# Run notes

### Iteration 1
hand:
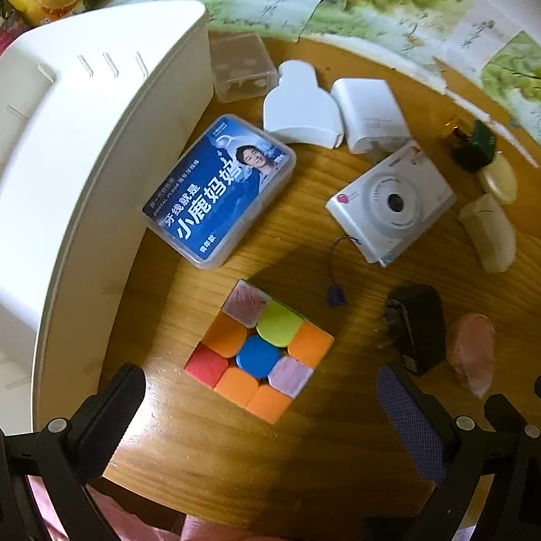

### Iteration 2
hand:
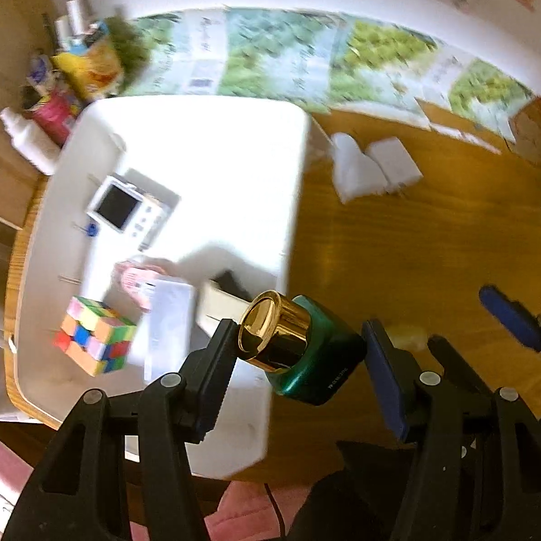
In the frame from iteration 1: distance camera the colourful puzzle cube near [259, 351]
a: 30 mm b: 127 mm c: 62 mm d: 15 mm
b
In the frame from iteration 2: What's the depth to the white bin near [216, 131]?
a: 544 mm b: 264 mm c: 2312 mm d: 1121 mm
b
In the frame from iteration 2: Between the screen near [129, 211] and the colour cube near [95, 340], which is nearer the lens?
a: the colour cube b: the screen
a
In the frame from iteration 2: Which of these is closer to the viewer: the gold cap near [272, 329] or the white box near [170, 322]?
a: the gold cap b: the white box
a
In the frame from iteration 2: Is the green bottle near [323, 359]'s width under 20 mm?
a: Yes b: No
b
